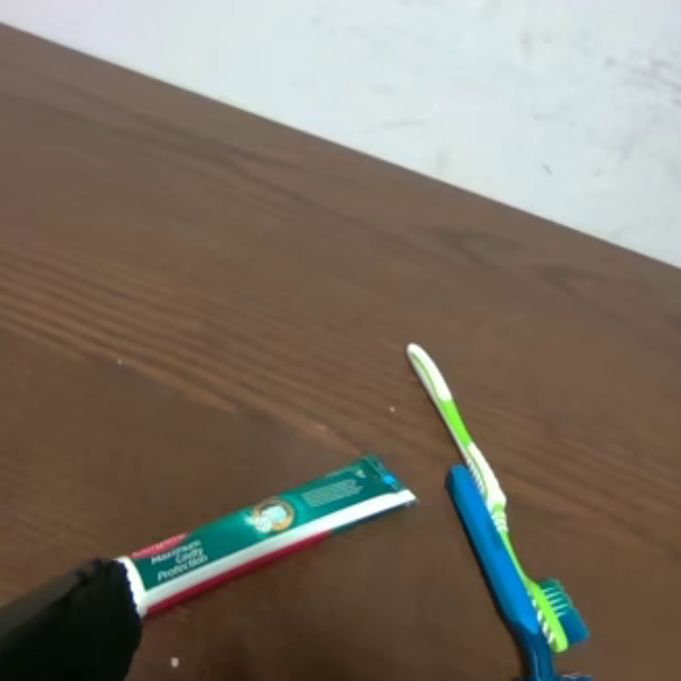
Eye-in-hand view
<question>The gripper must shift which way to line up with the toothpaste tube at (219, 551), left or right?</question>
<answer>Left, no doubt.</answer>
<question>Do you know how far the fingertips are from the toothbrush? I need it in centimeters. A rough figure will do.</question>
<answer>Estimated at 20cm.</answer>
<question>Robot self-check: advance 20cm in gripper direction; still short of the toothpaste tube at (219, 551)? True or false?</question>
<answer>False</answer>
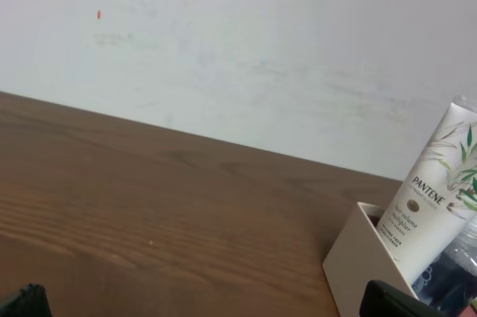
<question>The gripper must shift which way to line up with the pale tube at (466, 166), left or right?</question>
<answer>Right, no doubt.</answer>
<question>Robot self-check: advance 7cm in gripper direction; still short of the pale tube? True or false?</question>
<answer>True</answer>
